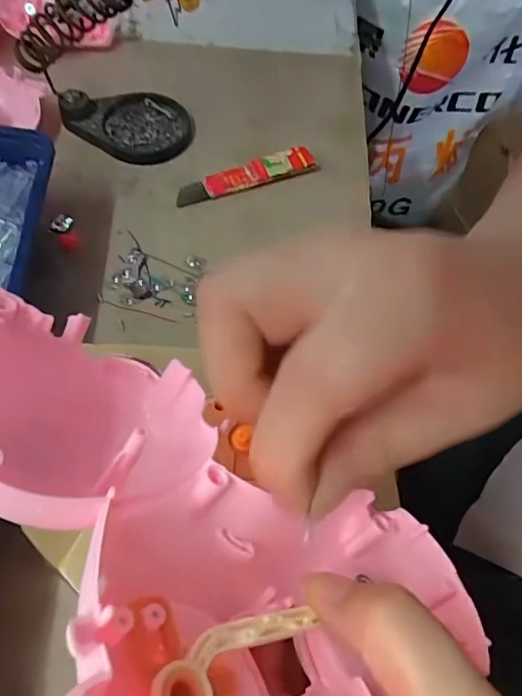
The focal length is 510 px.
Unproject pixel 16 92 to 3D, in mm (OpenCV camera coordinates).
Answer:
(-182, -189, 381)

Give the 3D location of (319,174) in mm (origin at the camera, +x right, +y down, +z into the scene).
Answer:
(43, -127, 380)

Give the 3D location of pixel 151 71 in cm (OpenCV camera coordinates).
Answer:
(-10.0, -25.1, 47.2)

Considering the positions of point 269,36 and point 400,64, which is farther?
point 400,64

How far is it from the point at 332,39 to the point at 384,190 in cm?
30.2

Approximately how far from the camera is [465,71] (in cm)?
69.7

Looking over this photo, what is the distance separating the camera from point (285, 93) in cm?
46.1

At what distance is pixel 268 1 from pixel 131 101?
0.693 feet

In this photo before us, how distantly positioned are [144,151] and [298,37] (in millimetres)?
286

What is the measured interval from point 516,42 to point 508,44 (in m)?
0.02

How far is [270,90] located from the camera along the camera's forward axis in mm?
462

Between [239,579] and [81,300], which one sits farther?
[81,300]

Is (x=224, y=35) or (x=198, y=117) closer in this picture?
(x=198, y=117)

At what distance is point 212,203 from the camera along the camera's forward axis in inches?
14.22

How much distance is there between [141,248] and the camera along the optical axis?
13.26 inches

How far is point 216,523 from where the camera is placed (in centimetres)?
13.7

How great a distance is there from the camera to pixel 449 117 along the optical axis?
730mm

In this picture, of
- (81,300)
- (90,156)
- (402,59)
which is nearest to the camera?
(81,300)

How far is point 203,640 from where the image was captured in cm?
11.0

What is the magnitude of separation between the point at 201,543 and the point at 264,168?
30.0 cm

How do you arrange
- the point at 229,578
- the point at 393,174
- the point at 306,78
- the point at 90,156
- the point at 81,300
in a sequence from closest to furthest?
the point at 229,578, the point at 81,300, the point at 90,156, the point at 306,78, the point at 393,174

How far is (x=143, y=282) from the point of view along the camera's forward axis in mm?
323

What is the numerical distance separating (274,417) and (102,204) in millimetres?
285
